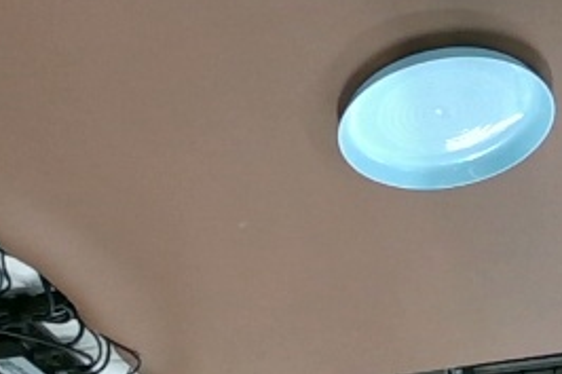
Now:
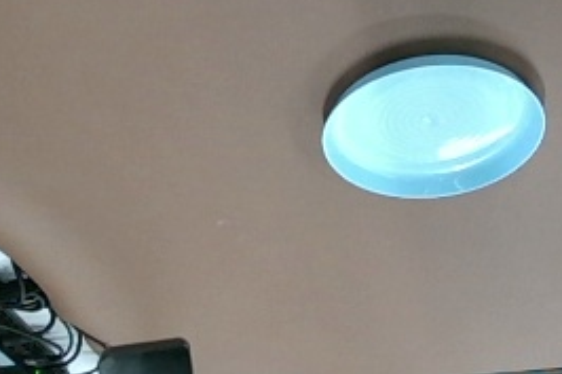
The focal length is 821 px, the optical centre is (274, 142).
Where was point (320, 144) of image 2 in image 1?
[335, 142]
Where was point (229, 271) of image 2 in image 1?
[252, 272]
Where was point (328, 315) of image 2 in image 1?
[351, 310]
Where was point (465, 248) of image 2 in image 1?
[483, 235]
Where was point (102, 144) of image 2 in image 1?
[124, 155]
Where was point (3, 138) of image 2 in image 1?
[27, 154]
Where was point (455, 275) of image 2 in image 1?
[474, 263]
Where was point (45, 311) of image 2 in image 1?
[74, 322]
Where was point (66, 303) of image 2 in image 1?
[94, 313]
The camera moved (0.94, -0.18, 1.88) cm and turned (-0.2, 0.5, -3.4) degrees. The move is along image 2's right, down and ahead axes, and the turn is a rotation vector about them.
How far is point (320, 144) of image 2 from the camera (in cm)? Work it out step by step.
Match in image 1: (335, 142)
Lens distortion: small
Without the rotation = (335, 142) rotated by (0.2, -0.5, 3.4) degrees = (328, 143)
Parallax in x = 328 − 320 = 8 px, too small to triangulate
Depth by eye ≈ 73.8 cm
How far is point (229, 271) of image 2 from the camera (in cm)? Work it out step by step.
Match in image 1: (252, 272)
Lens distortion: small
Without the rotation = (252, 272) rotated by (0.2, -0.5, 3.4) degrees = (237, 267)
Parallax in x = 237 − 229 = 8 px, too small to triangulate
Depth by eye ≈ 93.8 cm
